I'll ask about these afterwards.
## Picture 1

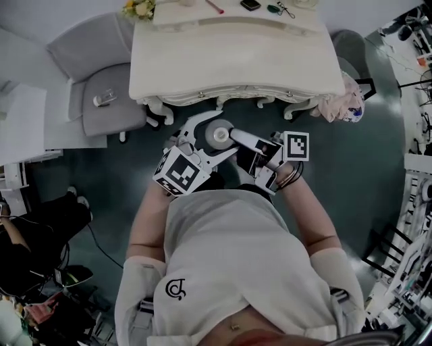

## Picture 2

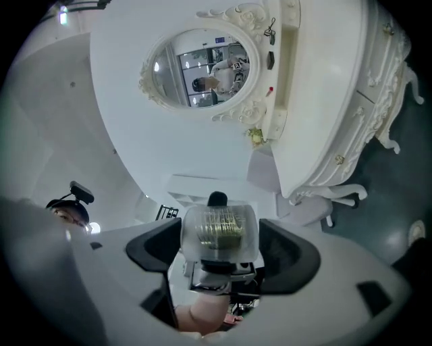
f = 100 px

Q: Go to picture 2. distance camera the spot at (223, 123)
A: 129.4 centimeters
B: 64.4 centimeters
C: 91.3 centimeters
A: B: 64.4 centimeters
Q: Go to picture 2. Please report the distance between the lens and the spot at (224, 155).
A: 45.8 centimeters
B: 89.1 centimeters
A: B: 89.1 centimeters
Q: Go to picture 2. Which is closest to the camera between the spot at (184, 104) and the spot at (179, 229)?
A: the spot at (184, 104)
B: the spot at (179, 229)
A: B: the spot at (179, 229)
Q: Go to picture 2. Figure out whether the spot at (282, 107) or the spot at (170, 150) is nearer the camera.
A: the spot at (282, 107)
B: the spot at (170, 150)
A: A: the spot at (282, 107)
